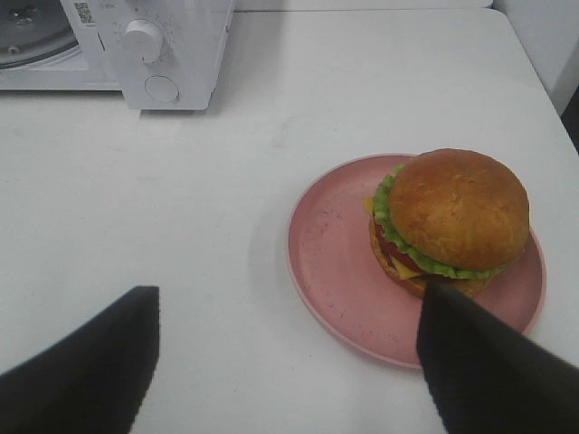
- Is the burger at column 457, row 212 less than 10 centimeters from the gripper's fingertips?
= No
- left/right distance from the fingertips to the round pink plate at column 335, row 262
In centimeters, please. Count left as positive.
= -4.5
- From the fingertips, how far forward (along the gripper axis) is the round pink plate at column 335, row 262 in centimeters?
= 24.5
